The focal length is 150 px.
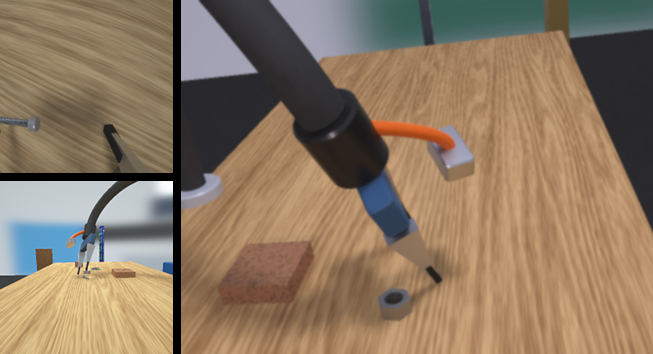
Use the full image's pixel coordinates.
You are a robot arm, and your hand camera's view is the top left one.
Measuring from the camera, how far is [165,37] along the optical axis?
5.28 inches

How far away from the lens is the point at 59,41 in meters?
0.146

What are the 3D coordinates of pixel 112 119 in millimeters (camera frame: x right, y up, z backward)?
(25, -30, -138)

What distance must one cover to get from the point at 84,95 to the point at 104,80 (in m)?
0.023

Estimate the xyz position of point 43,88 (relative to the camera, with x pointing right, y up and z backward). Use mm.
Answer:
(-43, -2, -147)

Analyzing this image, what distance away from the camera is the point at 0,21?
0.513ft

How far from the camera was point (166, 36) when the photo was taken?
134 millimetres

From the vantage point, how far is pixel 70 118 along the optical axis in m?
0.143

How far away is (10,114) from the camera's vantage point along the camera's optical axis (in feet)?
0.495

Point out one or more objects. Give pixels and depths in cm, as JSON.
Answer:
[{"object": "bolt", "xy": [31, 123], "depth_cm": 13.2}]

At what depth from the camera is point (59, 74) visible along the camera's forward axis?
0.145m

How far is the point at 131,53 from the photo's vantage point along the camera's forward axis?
0.138m
